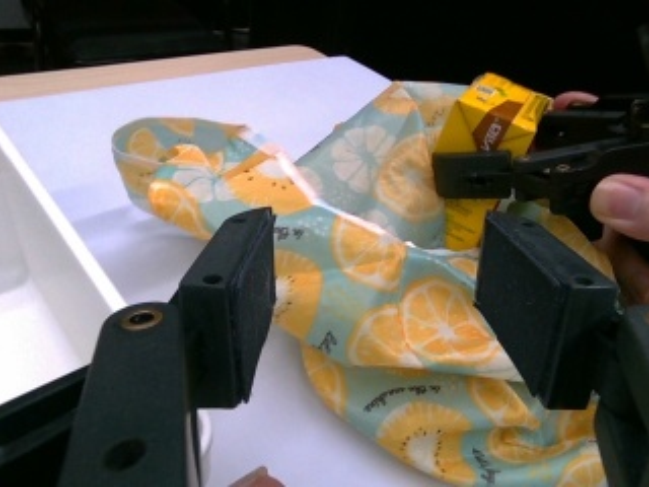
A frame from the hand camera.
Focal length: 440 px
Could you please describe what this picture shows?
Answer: The picture shows a gripper's view of a light-coloured work surface, on which a fabric item printed with citrus slices lies beside a white container while a second gripper holds a yellow carton at the fabric.
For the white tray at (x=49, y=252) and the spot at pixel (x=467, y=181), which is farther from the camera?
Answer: spot at pixel (x=467, y=181)
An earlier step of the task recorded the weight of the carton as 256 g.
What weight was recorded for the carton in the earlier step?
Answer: 256 g
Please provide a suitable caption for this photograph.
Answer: Two grippers work with a patterned fabric item and a small packaged product on a tabletop.
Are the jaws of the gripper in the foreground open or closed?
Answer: The jaws of the foreground gripper are open.
